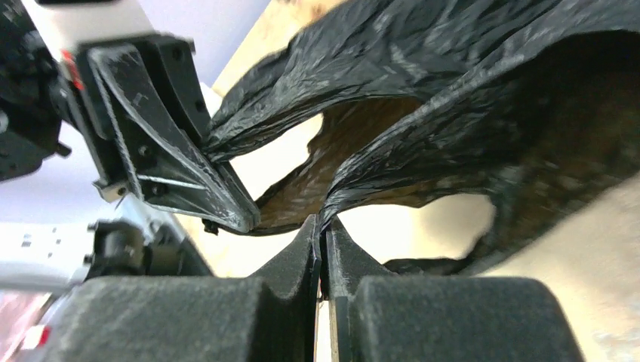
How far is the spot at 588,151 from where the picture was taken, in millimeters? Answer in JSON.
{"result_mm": 283}
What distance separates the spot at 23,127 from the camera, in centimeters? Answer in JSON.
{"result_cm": 23.3}
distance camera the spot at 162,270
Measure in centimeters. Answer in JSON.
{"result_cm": 51.9}
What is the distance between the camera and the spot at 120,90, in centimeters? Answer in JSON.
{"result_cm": 17.3}
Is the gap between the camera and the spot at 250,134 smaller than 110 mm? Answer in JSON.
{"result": false}
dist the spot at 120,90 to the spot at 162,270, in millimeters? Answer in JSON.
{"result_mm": 420}
